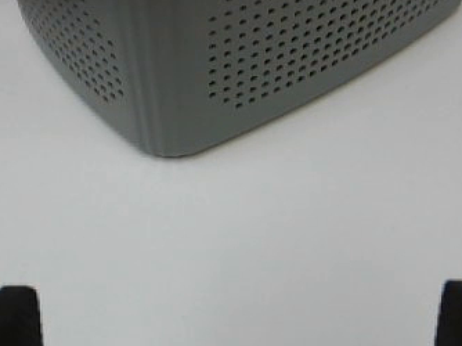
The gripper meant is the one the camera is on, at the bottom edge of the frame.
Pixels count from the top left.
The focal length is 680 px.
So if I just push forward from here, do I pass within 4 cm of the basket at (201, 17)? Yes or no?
Yes
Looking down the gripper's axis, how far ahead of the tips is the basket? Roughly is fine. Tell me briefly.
That'd be 28 cm.
